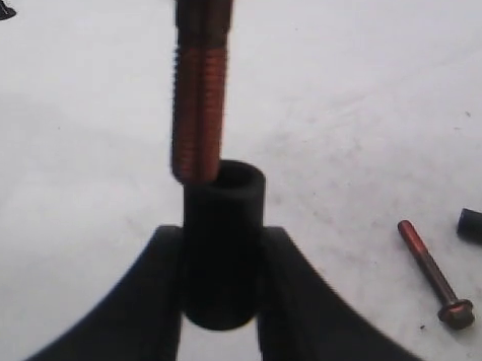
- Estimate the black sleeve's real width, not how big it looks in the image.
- Width-wise, the black sleeve comes in at 0.7 inches.
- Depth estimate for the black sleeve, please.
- From where the picture was taken, the black sleeve is about 4.1 inches away.
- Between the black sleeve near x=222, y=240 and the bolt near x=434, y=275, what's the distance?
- Between the black sleeve and the bolt, the distance is 9.9 inches.
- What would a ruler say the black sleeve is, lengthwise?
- The estimate for the length of the black sleeve is 1.5 inches.
